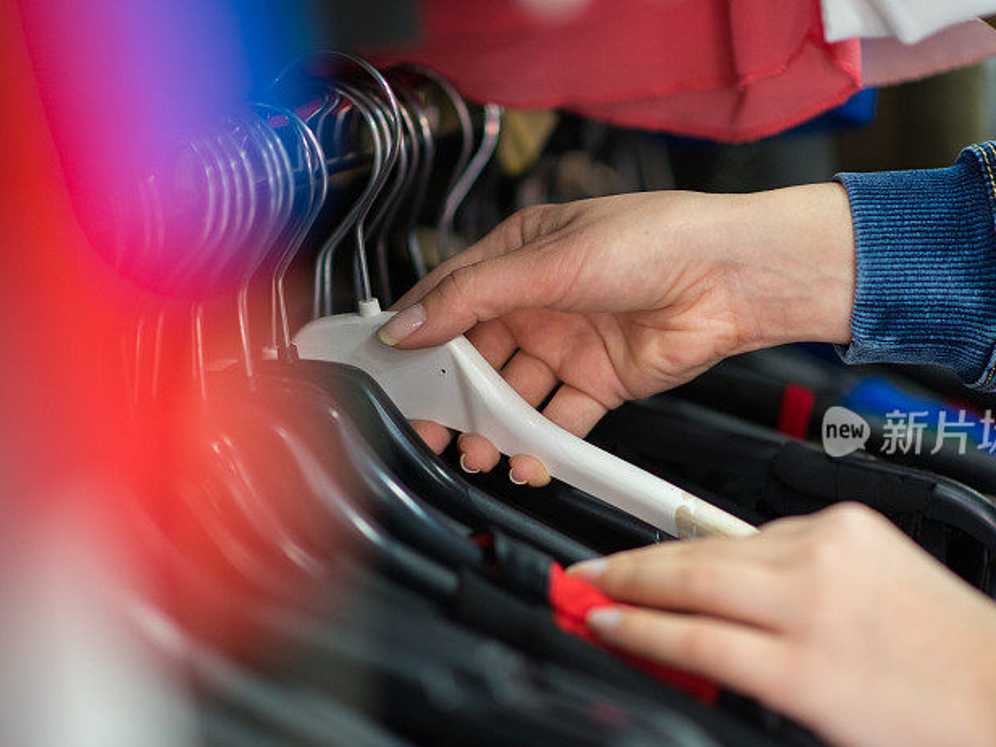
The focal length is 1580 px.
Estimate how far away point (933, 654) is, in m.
0.531
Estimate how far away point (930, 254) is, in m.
0.767
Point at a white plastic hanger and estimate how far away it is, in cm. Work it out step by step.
Position in the image: (504, 420)
Edges: (310, 323), (749, 533)
Span in pixels = sqrt((749 - 310)^2 + (533 - 323)^2) = 487 px
True span: about 22.0 cm
Distance from the camera = focal length * true span / span in pixels = 1580 * 22.0 / 487 = 71.4 cm
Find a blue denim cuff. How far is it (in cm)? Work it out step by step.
Position in the image: (925, 268)
Edges: (917, 171), (932, 363)
Span in pixels = sqrt((932 - 917)^2 + (363 - 171)^2) = 193 px
True span: about 9.4 cm
Distance from the camera = focal length * true span / span in pixels = 1580 * 9.4 / 193 = 77.0 cm
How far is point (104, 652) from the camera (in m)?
0.536
